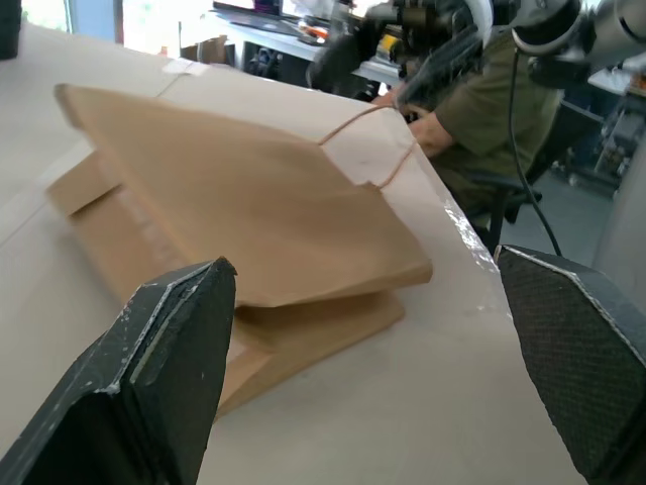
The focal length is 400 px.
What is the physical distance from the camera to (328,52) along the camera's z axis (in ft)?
1.018

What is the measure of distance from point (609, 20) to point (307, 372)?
37.3 cm

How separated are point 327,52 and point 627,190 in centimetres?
23.9

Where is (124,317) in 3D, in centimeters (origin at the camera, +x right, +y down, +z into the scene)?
(-3.3, 1.3, 6.6)

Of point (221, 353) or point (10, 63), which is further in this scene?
point (10, 63)

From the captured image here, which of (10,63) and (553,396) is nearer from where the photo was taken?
(553,396)

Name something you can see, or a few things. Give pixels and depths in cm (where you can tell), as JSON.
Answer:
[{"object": "seated person", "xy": [474, 112], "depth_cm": 86.0}, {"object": "bag", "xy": [253, 193]}]

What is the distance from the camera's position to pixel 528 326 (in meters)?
0.085

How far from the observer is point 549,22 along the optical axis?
1.122ft

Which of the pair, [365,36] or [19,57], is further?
[19,57]

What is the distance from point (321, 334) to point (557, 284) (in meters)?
0.174

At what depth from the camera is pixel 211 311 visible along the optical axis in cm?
7.8

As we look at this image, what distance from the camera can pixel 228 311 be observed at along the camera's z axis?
0.091m

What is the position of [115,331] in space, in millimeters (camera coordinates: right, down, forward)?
(-34, 14, 63)

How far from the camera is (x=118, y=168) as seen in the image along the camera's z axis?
0.198 metres

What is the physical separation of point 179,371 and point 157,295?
0.58 inches

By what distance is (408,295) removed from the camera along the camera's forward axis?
295mm

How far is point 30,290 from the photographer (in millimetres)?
218
